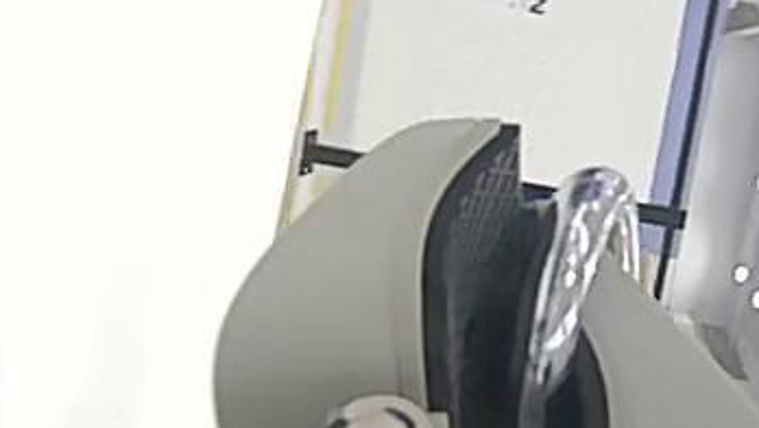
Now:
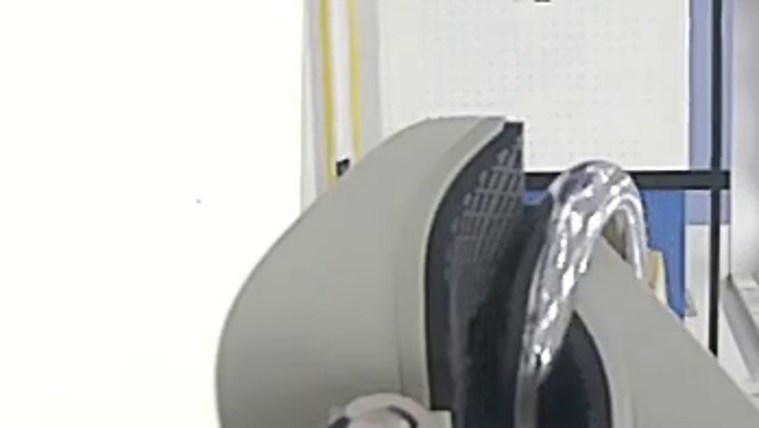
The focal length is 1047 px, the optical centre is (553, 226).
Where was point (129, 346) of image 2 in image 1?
[122, 310]
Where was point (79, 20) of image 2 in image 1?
[139, 6]
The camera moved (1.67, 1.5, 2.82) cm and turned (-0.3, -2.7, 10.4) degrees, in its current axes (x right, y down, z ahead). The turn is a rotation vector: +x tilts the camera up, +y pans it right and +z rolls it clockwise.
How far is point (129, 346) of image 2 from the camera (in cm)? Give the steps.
In image 1: (122, 310)
Lens distortion: small
Corrected for the turn = (122, 310) rotated by (0.3, 2.7, -10.4) degrees = (200, 374)
Parallax in x = 200 - 129 = 71 px
Pixels from centre = 200 - 553 = -353 px
Depth = (focal length * move right - pixels from centre * move ahead) / parallax = (1047 * 1.67 - (-353) * 2.82) / 71 = (1748.49 - (-995.46)) / 71 = 2743.95 / 71 = 38.6 cm
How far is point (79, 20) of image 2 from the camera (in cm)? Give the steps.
In image 1: (139, 6)
Lens distortion: small
Corrected for the turn = (139, 6) rotated by (0.3, 2.7, -10.4) degrees = (162, 77)
Parallax in x = 162 - 79 = 83 px
Pixels from centre = 162 - 553 = -391 px
Depth = (focal length * move right - pixels from centre * move ahead) / parallax = (1047 * 1.67 - (-391) * 2.82) / 83 = (1748.49 - (-1102.62)) / 83 = 2851.11 / 83 = 34.4 cm
